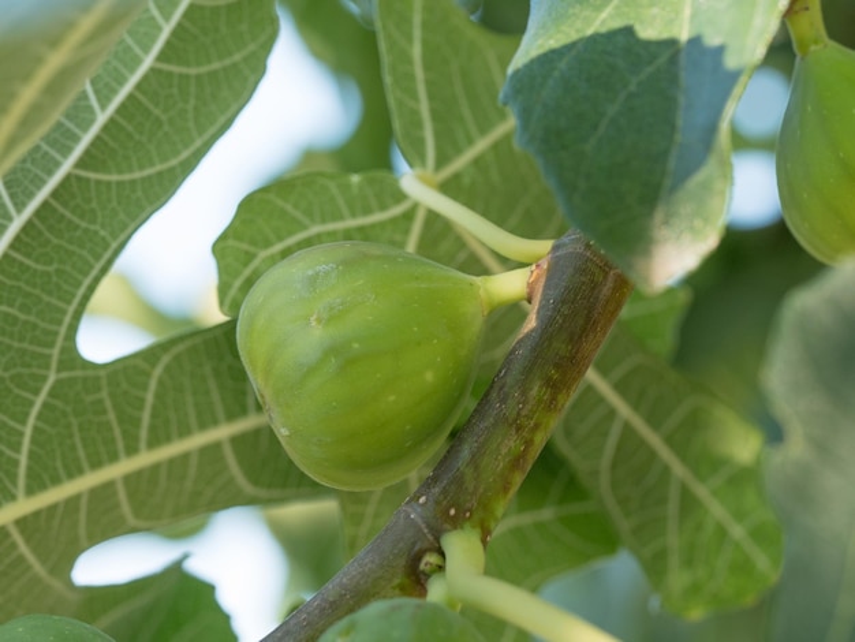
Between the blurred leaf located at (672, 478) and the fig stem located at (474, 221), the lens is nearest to the fig stem.
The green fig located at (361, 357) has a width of 39 mm.
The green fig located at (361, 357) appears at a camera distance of 307 mm.
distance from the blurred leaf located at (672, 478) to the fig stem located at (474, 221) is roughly 98 mm
